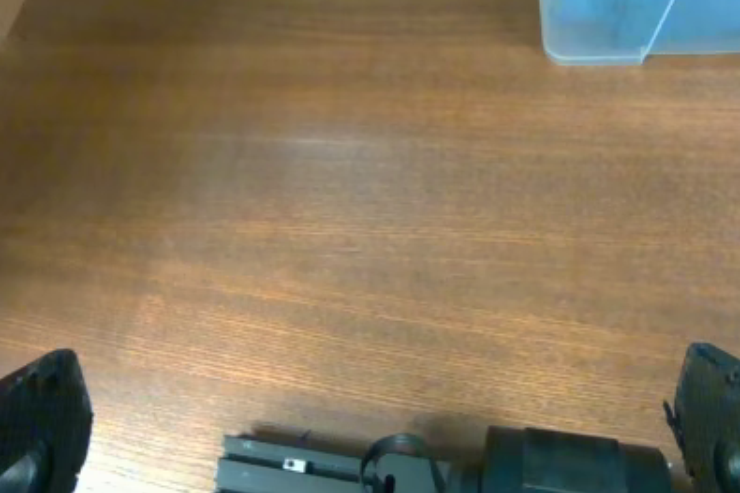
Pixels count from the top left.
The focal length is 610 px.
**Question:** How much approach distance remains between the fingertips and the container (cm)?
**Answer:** About 30.8 cm.

